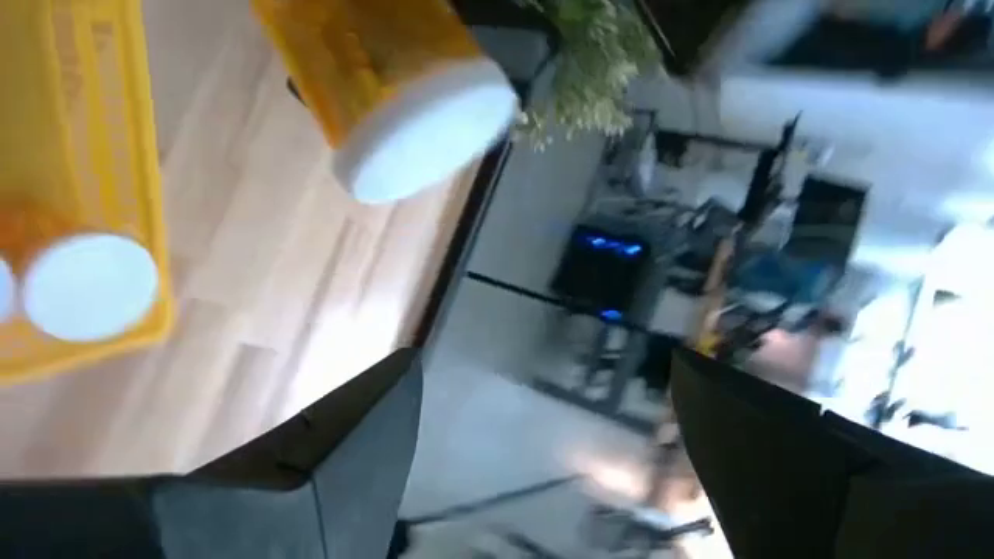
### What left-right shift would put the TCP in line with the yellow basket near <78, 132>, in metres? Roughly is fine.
Left 0.21 m.

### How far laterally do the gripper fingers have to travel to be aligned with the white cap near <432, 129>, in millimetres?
Left 26 mm.

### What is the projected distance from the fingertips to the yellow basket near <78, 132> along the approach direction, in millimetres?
141 mm.

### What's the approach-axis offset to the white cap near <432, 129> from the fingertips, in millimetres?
13 mm.

